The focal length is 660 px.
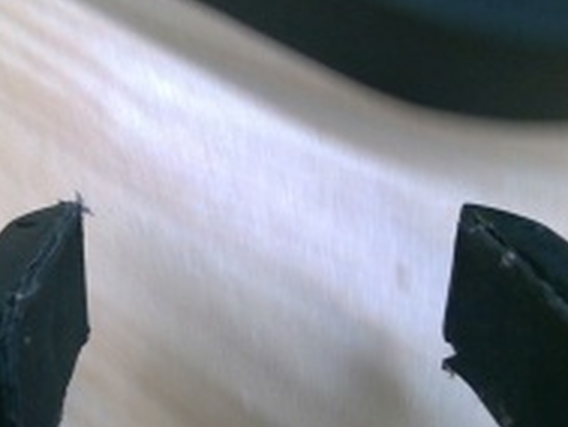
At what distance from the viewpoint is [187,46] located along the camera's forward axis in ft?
0.49

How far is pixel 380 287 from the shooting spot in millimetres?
129

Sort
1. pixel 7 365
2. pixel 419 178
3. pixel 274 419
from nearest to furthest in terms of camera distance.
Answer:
pixel 7 365 < pixel 274 419 < pixel 419 178

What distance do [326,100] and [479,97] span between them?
3.1 cm

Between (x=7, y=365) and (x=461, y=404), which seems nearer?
(x=7, y=365)

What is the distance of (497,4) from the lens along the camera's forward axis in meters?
0.16

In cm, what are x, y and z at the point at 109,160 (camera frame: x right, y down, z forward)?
(-3.7, -1.1, 13.6)

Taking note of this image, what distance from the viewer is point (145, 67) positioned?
0.15m

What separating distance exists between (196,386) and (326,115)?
0.06 metres

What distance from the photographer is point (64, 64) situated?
145mm

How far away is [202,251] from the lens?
0.13 meters

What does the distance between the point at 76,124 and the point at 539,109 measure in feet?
0.32

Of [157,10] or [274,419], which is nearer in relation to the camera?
[274,419]

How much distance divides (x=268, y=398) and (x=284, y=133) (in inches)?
2.19

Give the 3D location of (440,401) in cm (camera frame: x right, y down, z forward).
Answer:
(2.8, 3.4, 12.1)

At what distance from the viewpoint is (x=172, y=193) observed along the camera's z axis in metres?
0.13

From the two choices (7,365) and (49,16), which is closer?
(7,365)

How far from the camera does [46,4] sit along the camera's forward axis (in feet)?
0.49

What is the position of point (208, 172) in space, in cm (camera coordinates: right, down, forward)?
(-1.6, -0.8, 13.6)

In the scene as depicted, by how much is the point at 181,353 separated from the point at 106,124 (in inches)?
2.07

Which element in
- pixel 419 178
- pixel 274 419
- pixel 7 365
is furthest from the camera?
pixel 419 178

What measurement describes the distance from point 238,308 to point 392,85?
2.23 inches

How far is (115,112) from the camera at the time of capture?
14.1cm
